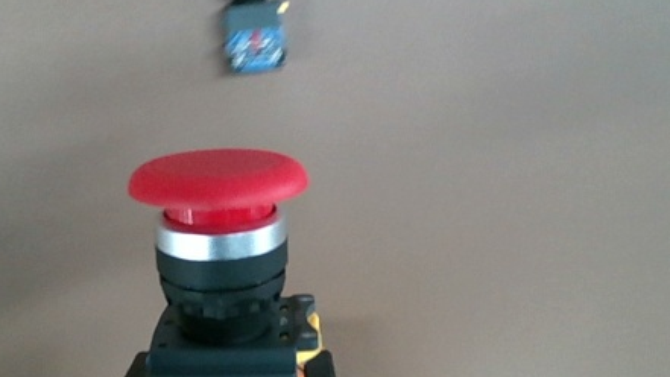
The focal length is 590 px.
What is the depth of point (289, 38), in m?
0.385
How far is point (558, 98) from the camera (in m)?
0.416
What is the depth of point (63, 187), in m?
0.399
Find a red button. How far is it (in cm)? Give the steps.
Pixel: (225, 190)
Edge pixels: (129, 190), (304, 190)
Size in the image = 304 − 129 = 175 px
True size ≈ 4.0 cm
Depth = focal length × true size / size in the image = 590 × 4.0 / 175 = 13.5 cm
